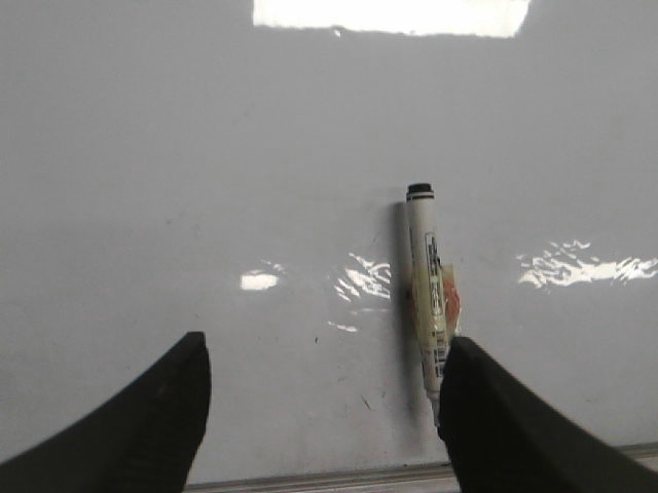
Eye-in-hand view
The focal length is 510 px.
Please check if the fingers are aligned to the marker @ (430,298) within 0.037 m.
nope

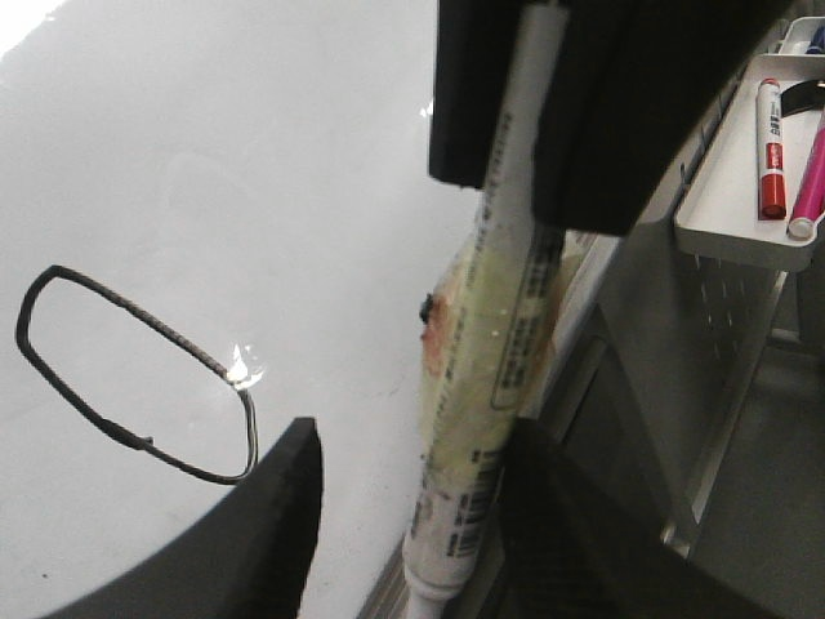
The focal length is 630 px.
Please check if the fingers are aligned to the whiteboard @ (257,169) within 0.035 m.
nope

